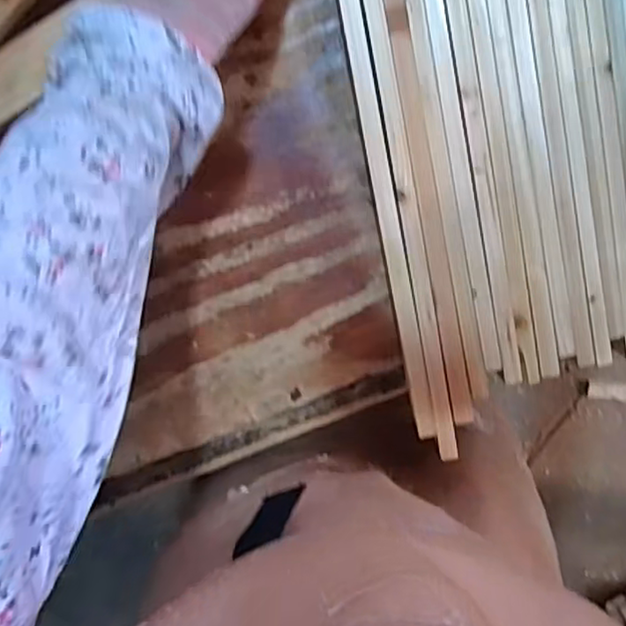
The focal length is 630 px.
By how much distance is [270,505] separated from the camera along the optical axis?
1.513 feet

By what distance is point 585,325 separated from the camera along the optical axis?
492 millimetres

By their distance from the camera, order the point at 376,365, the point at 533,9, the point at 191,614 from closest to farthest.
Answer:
the point at 191,614, the point at 533,9, the point at 376,365

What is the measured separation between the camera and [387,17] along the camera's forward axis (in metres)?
0.437

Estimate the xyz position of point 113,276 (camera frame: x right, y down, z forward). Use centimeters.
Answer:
(-9.9, -2.0, 33.7)

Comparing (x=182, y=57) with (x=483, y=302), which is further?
(x=483, y=302)

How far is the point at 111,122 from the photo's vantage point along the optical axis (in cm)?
32.7

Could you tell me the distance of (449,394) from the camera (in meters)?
0.506

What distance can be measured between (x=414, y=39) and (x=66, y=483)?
1.161 feet

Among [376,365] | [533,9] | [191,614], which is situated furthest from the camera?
[376,365]

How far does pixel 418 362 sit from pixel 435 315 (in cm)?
4.0

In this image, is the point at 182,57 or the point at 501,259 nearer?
the point at 182,57

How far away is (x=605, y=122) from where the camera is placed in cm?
45.3

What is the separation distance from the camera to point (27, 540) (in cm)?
25.9

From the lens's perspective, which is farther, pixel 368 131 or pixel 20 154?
pixel 368 131

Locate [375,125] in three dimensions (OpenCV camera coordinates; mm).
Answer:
(47, -140, 457)

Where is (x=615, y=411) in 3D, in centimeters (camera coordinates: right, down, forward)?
(63.1, 20.4, 127.9)

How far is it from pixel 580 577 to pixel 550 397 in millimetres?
400

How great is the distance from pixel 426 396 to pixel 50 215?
309 millimetres

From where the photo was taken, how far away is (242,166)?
19.76 inches

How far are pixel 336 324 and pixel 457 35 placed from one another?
24.8 centimetres

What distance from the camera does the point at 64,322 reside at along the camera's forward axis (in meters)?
0.313

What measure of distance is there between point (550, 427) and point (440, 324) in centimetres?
89.1
